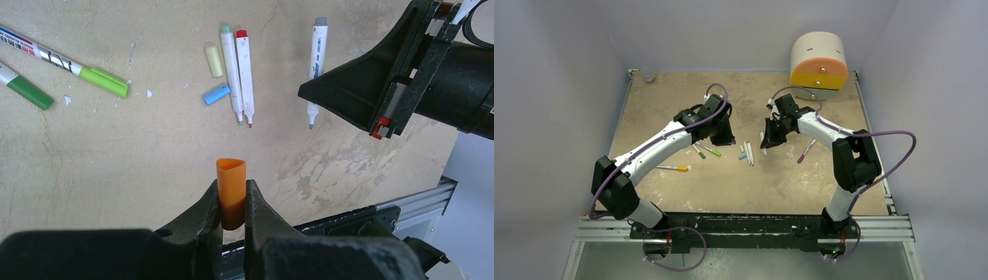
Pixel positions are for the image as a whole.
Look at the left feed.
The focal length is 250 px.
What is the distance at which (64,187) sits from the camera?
25.7cm

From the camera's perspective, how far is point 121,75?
0.789 feet

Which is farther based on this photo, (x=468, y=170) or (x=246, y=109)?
(x=468, y=170)

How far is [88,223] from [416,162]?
22.91 inches

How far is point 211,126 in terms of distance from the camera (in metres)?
0.298

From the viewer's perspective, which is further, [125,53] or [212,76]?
[212,76]

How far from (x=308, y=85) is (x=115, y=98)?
19.1 cm

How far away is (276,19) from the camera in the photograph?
0.282 metres

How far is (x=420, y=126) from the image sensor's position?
47.4 cm

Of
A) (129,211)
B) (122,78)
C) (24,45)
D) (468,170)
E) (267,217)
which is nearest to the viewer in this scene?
(267,217)

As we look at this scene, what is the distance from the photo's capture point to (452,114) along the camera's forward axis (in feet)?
0.578

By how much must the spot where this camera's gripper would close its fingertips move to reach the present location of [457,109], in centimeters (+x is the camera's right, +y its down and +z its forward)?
(15.1, -4.7, 2.4)

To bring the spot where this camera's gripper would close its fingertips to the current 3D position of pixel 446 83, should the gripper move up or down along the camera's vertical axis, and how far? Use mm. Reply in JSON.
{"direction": "up", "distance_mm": 64}

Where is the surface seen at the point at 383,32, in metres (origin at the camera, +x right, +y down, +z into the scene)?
(0.188, -0.156, 0.351)

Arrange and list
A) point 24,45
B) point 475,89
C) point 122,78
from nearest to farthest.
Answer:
point 475,89 → point 24,45 → point 122,78

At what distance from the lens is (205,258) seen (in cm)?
6.3

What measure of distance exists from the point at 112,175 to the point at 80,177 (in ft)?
0.098

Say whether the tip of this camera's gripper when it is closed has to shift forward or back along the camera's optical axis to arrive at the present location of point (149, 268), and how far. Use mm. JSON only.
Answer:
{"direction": "back", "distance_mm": 113}

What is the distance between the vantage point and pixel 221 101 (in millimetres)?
292

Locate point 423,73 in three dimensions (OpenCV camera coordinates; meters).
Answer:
(0.116, -0.046, 0.166)

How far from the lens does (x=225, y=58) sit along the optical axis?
272mm

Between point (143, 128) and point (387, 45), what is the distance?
239 mm

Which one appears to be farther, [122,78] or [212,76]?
[212,76]

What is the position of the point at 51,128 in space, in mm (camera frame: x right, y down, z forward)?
(-186, -13, 233)

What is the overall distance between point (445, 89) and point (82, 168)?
1.070 ft

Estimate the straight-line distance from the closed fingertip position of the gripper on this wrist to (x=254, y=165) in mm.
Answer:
199

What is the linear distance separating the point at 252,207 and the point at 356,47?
12.73 inches
